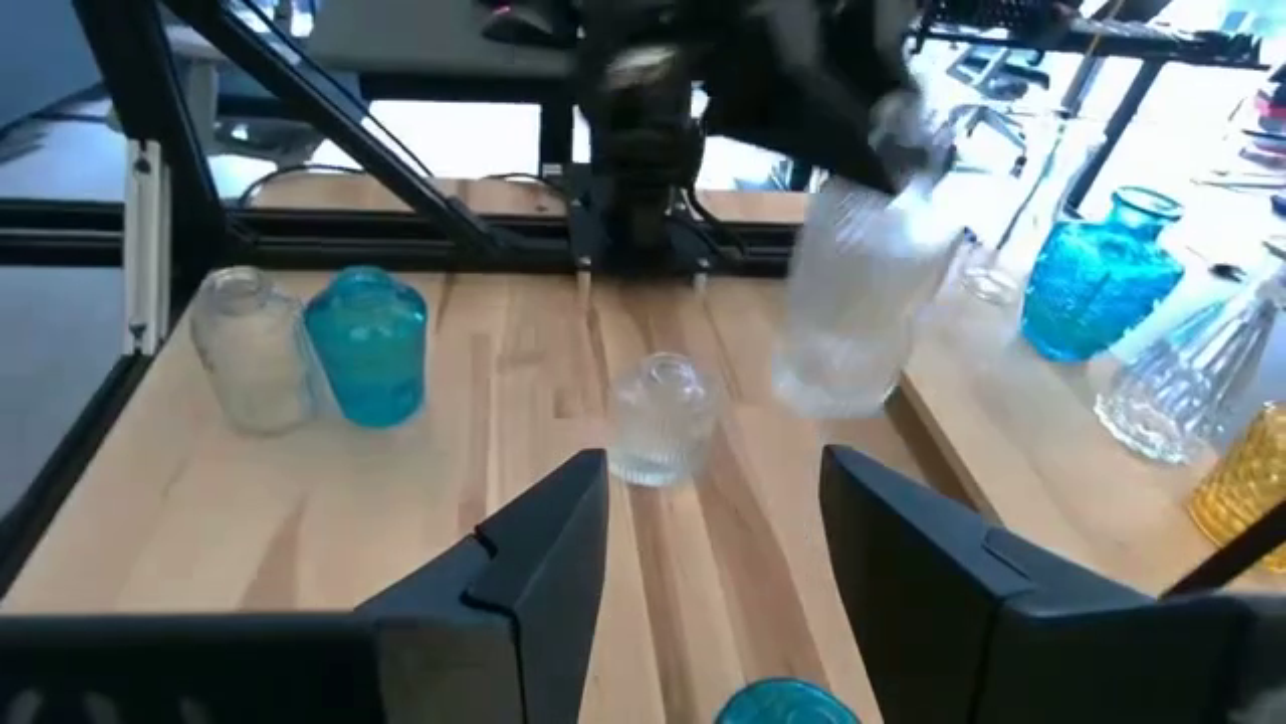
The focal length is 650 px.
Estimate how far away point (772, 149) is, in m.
0.25
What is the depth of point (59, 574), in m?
0.33
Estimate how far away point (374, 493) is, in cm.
38.9
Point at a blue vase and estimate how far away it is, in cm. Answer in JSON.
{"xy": [368, 312], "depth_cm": 38.3}
